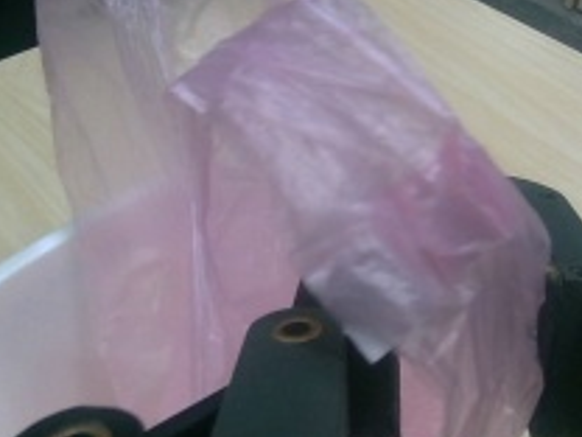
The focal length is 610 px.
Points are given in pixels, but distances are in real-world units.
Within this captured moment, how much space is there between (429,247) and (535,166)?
360mm

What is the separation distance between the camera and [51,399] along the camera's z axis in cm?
20.3

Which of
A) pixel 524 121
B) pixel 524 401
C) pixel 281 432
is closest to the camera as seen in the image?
pixel 281 432

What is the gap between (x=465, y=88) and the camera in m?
0.463

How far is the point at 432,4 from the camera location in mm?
544

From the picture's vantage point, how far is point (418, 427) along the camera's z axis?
0.082m

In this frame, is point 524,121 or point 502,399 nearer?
point 502,399

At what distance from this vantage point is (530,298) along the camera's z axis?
0.078 m

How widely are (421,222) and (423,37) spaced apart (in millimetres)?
466

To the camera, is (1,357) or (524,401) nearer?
(524,401)

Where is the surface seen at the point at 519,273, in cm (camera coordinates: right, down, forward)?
(3.0, 0.7, 7.8)

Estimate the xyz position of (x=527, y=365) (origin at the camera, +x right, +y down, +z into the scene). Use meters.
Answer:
(0.032, 0.020, 0.079)

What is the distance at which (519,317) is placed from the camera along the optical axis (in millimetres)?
78

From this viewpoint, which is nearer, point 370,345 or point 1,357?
point 370,345

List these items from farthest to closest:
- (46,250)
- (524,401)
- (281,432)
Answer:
(46,250) > (524,401) > (281,432)

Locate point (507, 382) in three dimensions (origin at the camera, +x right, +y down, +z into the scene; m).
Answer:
(0.029, 0.022, 0.080)

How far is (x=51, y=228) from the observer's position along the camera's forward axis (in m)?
0.402

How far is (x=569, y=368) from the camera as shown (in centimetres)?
7.7

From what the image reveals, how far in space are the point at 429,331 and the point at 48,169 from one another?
404 mm

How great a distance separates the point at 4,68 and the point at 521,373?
1.701 ft

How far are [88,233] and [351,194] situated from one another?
0.383 feet

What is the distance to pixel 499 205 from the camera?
0.261 ft
